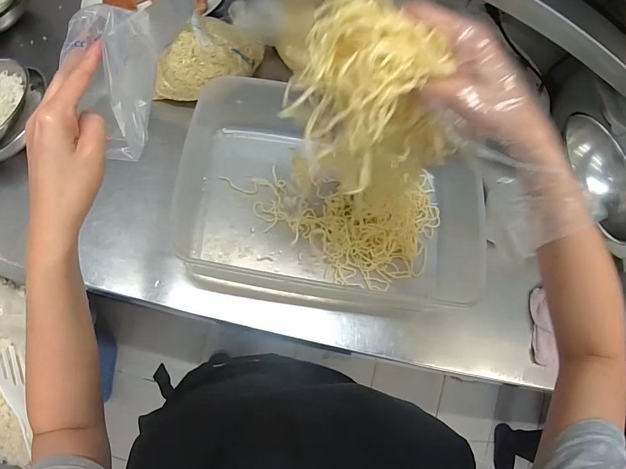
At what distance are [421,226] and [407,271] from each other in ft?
0.228

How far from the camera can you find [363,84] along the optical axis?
22.8cm

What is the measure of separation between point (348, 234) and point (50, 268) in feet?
1.198

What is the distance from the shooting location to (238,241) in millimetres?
488

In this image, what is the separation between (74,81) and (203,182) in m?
0.292

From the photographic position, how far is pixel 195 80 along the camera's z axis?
487 mm

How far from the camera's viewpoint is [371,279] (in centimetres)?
50.8

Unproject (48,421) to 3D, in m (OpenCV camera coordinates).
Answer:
(-0.218, 0.151, 0.245)

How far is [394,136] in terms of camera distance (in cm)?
28.4

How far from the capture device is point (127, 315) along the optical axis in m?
1.135

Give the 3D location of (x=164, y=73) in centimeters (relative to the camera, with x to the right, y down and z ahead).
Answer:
(-19.6, -23.0, 48.7)

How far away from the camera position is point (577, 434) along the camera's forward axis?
0.670 feet

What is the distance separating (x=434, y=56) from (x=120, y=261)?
1.358 feet

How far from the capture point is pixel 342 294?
49.9cm

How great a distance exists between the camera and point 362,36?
0.223 m

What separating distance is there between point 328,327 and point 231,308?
0.406 feet

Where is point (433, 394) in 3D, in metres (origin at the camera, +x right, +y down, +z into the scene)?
(0.450, 0.555, 1.282)
